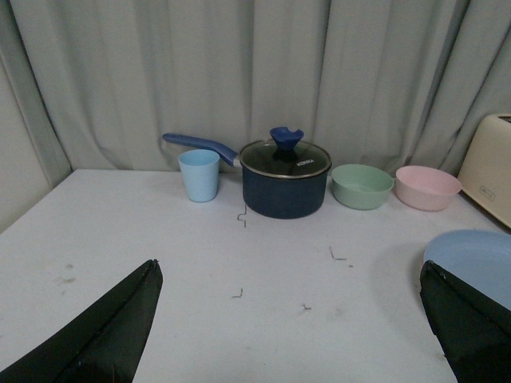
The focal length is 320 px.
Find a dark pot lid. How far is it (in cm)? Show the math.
Position in the image: (261, 157)
Endpoints: (239, 157), (330, 161)
Size in pixels = sqrt((330 - 239)^2 + (161 - 157)^2) = 91 px
Actual size: about 16.5 cm
Depth = focal length * actual size / size in pixels = 320 * 16.5 / 91 = 58.0 cm
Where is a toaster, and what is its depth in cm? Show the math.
Position in the image: (485, 173)
Endpoints: (484, 118), (484, 208)
Size in pixels = 208 - 118 = 90 px
Actual size: about 17.3 cm
Depth = focal length * actual size / size in pixels = 320 * 17.3 / 90 = 61.5 cm
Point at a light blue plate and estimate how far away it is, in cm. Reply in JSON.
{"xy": [476, 255], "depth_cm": 48.1}
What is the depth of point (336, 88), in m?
0.591
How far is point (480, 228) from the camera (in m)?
0.574
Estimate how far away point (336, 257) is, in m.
0.499
